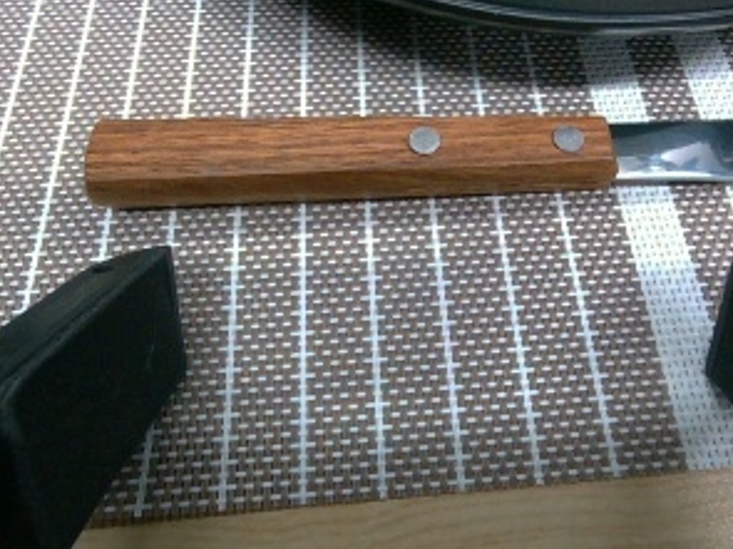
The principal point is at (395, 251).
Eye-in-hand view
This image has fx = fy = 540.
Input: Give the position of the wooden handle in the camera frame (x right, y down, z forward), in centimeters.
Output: (-3.7, -1.6, 9.7)
